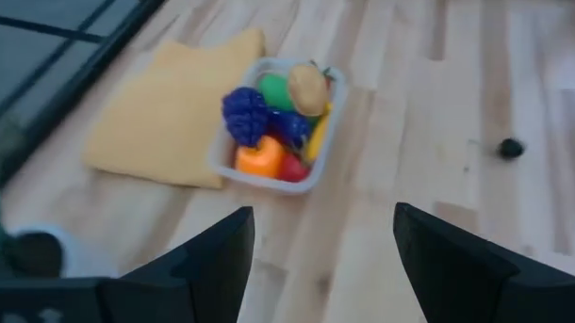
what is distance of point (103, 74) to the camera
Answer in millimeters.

469

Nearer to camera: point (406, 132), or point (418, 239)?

point (418, 239)

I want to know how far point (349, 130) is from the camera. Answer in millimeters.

389

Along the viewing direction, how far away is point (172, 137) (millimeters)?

372

